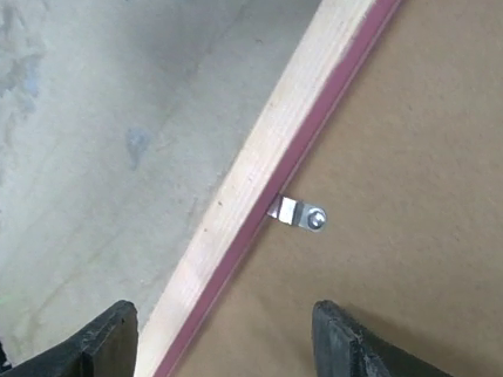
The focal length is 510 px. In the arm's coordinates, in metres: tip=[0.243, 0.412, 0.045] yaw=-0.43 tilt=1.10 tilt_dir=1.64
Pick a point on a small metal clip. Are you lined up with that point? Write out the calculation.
Small metal clip: at (292, 212)
Where the gripper would land if lowered straight down: (281, 305)
Offset right in the image: about 0.007 m
Offset up in the image: about 0.031 m
Image right, in the arm's axes = (cos(yaw), sin(yaw)) = (cos(-0.43), sin(-0.43)) = (0.909, -0.417)
Image up, in the arm's axes = (-sin(yaw), cos(yaw)) = (0.417, 0.909)
Move = offset right * image right + offset up * image up = 0.007 * (0.909, -0.417) + 0.031 * (0.417, 0.909) = (0.019, 0.025) m
Goal = tip + move = (0.243, 0.412) + (0.019, 0.025) = (0.262, 0.437) m
Distance to move = sqrt(0.019^2 + 0.025^2) = 0.031 m
Lined up (within 0.02 m)? 0.031 >= 0.02, so no
